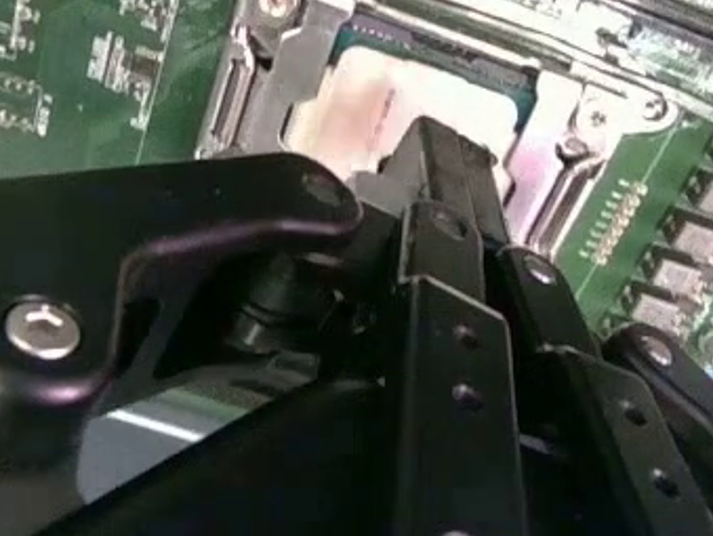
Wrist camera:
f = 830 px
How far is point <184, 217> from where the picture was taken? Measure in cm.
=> about 9.2 centimeters
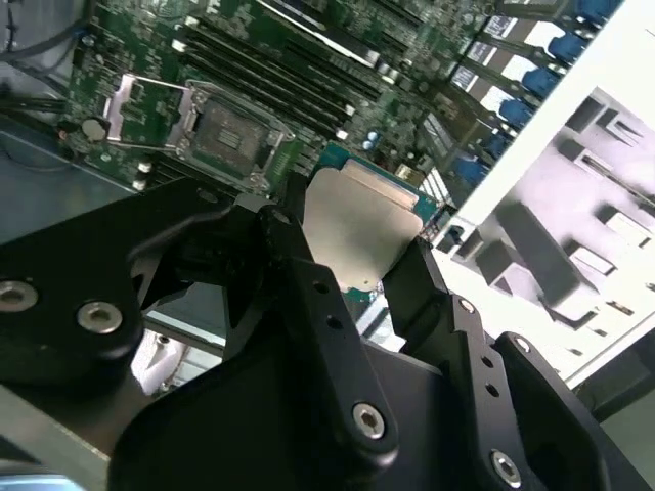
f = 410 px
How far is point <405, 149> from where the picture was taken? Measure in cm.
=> about 37.0 centimeters
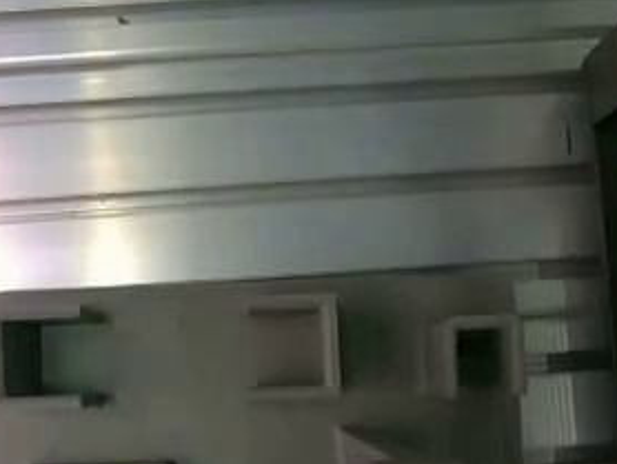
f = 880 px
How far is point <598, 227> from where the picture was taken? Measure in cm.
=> about 37.4 centimeters
